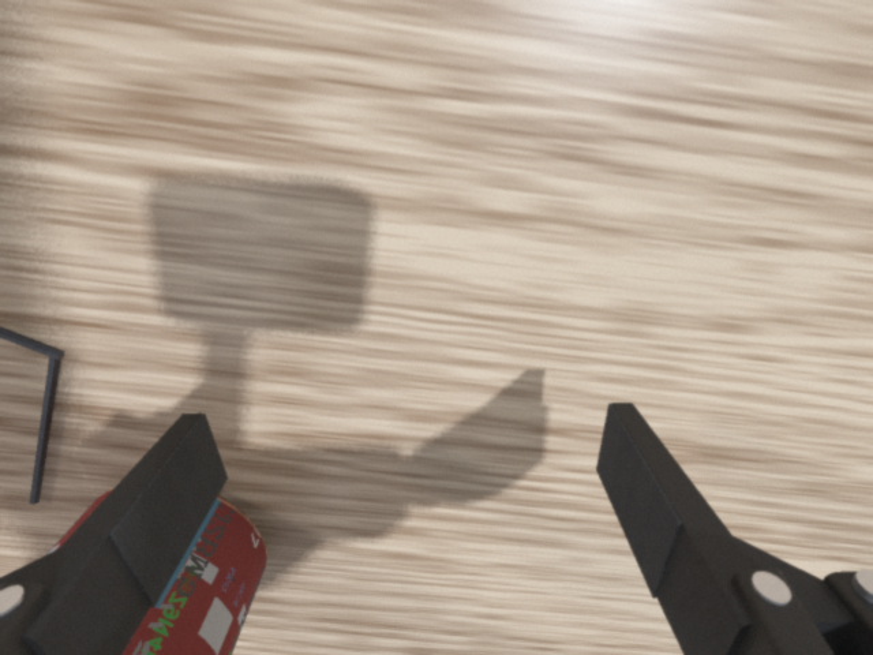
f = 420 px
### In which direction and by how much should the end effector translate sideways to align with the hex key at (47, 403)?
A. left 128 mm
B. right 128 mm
A

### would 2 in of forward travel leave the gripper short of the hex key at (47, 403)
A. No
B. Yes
A

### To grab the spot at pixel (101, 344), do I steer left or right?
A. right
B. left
B

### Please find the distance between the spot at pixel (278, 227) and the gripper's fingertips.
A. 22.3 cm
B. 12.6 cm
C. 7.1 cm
C

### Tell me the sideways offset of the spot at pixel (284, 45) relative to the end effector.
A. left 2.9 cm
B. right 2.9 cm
A

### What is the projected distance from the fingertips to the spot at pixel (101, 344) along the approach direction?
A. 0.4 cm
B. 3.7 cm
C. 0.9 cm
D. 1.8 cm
B

